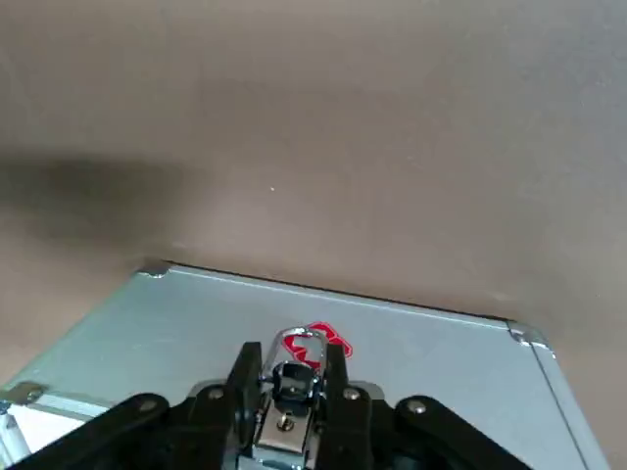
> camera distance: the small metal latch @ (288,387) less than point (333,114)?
yes
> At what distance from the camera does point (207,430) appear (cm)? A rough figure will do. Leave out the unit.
9
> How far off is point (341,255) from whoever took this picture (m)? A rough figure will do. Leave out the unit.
0.23
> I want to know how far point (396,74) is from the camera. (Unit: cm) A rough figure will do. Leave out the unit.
18
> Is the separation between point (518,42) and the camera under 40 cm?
yes
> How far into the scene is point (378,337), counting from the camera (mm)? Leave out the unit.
200
